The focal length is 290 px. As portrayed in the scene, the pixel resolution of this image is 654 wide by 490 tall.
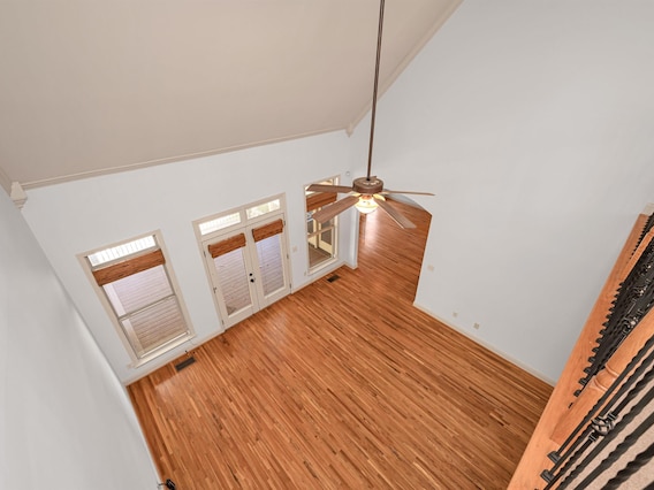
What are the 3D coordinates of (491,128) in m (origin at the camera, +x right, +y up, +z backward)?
(2.35, 1.68, -4.22)

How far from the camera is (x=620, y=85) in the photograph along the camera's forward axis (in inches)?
126

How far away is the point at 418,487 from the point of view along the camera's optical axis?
11.7ft

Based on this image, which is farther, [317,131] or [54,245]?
[317,131]

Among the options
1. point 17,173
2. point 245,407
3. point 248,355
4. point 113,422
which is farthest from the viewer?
point 248,355

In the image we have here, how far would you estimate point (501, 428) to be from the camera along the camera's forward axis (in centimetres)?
416

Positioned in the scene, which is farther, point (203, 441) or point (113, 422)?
point (203, 441)

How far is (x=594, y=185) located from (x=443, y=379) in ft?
11.3

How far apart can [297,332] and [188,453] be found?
2.46 meters

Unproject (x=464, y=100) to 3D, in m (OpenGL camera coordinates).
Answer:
(2.02, 2.12, -4.32)

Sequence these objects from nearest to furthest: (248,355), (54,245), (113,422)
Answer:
(113,422) < (54,245) < (248,355)

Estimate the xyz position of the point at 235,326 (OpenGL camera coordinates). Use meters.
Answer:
(-1.83, -1.62, -5.80)

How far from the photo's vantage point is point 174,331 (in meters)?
5.56

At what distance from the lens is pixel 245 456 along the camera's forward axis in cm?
382

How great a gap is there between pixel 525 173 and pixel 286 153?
12.3 feet

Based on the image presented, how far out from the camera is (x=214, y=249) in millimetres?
4985

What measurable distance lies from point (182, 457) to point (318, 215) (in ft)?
12.4

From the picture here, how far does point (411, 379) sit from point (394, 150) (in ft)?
13.1

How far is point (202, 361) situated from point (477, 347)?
4.94 m

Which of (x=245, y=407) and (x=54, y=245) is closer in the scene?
(x=54, y=245)

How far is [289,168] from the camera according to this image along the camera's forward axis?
17.7 ft

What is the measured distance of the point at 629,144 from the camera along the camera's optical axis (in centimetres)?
332

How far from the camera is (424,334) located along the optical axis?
5656 mm
